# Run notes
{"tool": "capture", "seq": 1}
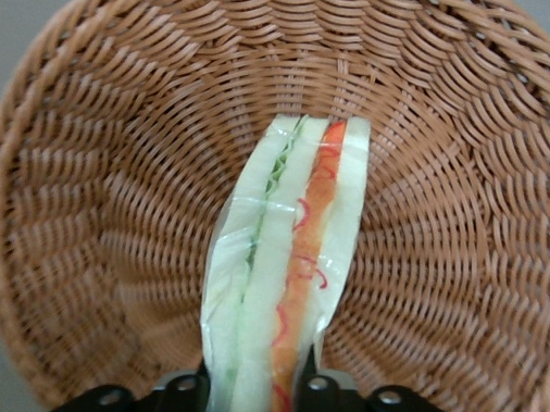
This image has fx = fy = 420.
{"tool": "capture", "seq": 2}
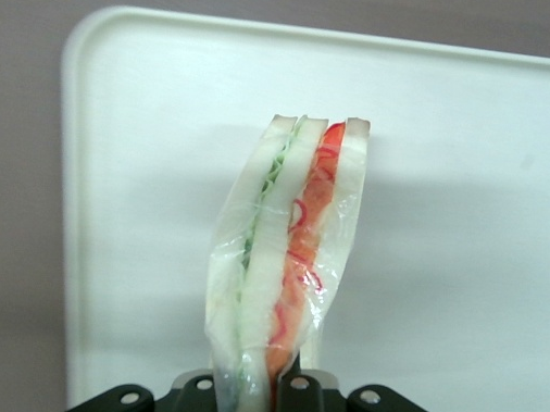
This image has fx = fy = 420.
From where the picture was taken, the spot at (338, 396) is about 11.9 cm away.
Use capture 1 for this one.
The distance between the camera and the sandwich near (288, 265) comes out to 14.9 cm.
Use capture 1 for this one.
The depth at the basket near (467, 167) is 21.3 cm.
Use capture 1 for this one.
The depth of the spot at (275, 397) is 13.0 cm.
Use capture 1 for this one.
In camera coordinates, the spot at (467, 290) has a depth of 22.5 cm.
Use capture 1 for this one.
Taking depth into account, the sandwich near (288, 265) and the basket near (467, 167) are 12.2 cm apart.
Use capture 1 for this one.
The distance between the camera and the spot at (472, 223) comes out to 21.8 cm.
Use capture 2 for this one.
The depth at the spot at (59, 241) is 25.4 cm.
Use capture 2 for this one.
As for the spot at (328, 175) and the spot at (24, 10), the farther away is the spot at (24, 10).
